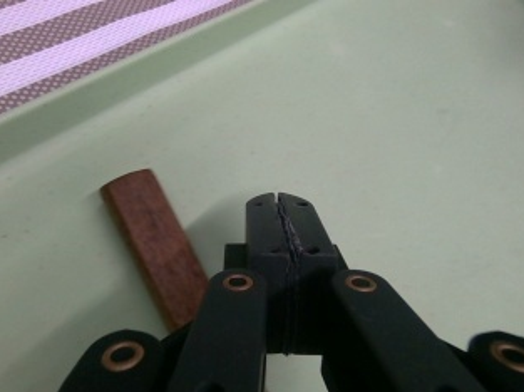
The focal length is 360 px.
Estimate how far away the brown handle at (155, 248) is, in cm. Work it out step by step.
Actual span ≈ 1.6 cm
Endpoints: (135, 259), (184, 234)
Span in pixels = √((184 − 135)² + (259 − 234)²) = 55 px
Distance = focal length × actual span / span in pixels = 360 × 1.6 / 55 = 10.5 cm
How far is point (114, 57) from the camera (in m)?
0.14
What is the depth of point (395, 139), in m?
0.16
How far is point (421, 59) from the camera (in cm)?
19.3
